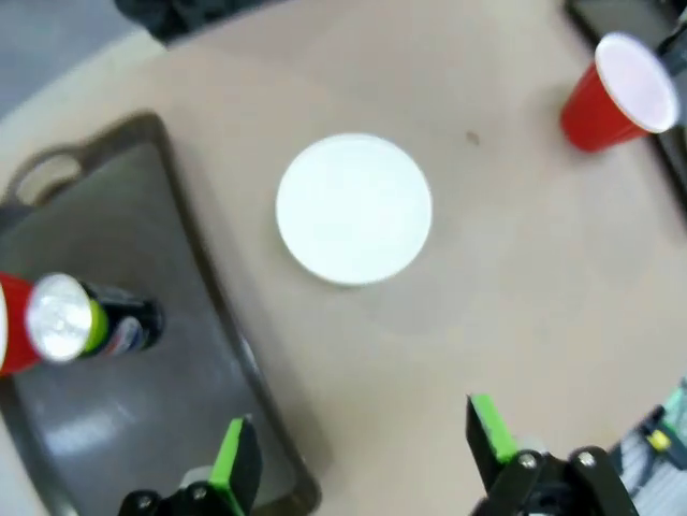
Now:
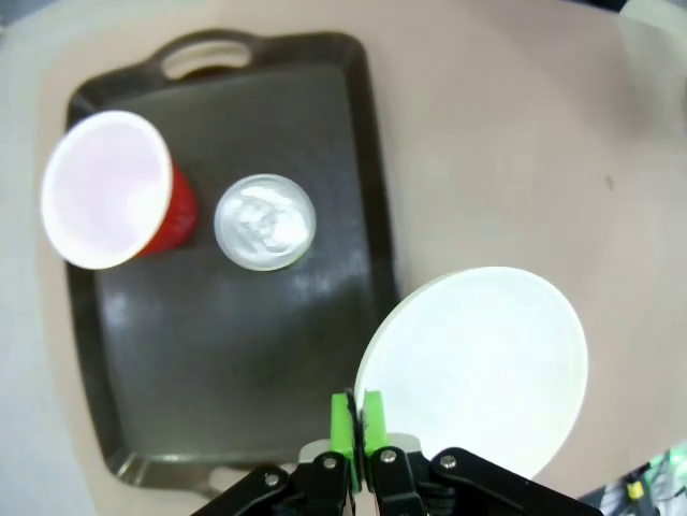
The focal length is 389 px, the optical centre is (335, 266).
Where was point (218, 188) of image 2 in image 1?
hidden
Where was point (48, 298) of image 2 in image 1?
out of view
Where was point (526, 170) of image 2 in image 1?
hidden
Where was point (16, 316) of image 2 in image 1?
out of view
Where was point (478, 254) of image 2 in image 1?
hidden
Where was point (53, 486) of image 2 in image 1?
out of view
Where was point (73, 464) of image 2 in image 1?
out of view
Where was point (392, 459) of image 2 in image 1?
on the gripper
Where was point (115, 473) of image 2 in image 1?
out of view
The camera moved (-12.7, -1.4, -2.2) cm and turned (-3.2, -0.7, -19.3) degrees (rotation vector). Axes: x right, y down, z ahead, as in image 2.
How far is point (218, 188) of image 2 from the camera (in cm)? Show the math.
Match in image 1: hidden, so can't triangulate
Depth ≈ 31.4 cm
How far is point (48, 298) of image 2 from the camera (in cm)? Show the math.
Match in image 1: out of view, so can't triangulate
Depth ≈ 29.8 cm
